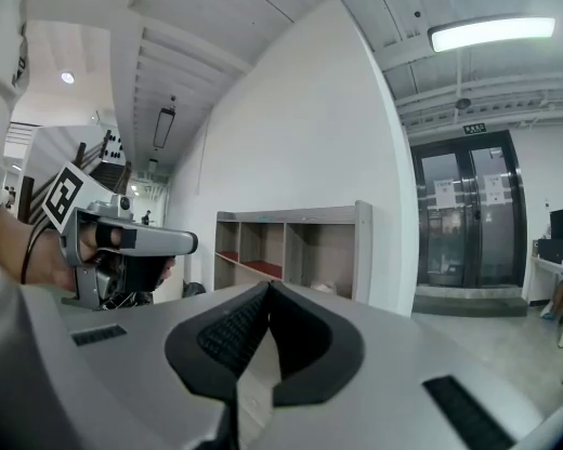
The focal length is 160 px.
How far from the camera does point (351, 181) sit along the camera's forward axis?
0.548 metres

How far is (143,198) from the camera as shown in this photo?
4.638m

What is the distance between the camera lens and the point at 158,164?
3.875 meters

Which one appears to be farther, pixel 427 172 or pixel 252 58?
pixel 427 172

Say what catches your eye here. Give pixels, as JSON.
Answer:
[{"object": "shelf", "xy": [284, 243]}]

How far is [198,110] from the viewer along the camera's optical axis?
6.342ft

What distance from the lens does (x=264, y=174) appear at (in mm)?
902

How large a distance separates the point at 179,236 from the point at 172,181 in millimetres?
4826

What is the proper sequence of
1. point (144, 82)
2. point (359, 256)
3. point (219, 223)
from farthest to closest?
1. point (144, 82)
2. point (219, 223)
3. point (359, 256)

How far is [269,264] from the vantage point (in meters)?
0.802

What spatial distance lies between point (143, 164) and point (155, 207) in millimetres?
1678

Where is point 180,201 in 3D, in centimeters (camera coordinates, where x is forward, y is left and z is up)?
(267.2, 184.4, 38.5)

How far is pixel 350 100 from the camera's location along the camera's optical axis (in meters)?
0.526

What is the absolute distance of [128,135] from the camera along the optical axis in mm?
2159

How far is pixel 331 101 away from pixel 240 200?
0.800m

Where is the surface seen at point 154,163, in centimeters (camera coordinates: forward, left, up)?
(307.6, 300.2, 135.7)

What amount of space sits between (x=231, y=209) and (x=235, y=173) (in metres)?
0.272

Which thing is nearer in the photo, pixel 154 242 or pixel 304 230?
pixel 154 242
